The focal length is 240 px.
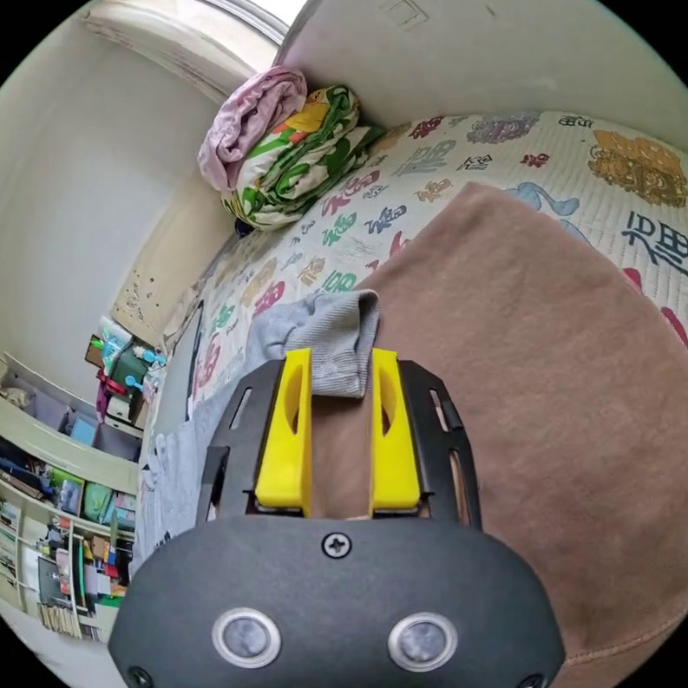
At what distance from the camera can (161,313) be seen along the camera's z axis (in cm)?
282.9

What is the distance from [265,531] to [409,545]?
0.034 metres

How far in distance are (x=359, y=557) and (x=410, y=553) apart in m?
0.012

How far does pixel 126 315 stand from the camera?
261.3cm

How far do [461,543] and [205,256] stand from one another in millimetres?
3561

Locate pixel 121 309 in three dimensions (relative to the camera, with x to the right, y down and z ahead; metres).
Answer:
(-3.096, -0.551, 2.563)

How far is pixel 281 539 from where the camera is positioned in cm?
4.4

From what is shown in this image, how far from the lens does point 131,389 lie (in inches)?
101.48

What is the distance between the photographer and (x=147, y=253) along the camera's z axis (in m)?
2.479

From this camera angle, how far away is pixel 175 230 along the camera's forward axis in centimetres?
253.2

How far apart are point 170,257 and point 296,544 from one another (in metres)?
3.640

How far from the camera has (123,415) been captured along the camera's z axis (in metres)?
2.489

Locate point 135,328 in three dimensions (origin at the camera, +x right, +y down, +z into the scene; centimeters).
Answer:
(-295.0, -27.8, 272.5)

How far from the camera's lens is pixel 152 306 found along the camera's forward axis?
8.991ft

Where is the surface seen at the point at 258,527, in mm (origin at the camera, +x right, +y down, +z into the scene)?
(-20, 43, 46)

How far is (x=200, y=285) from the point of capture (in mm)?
2669
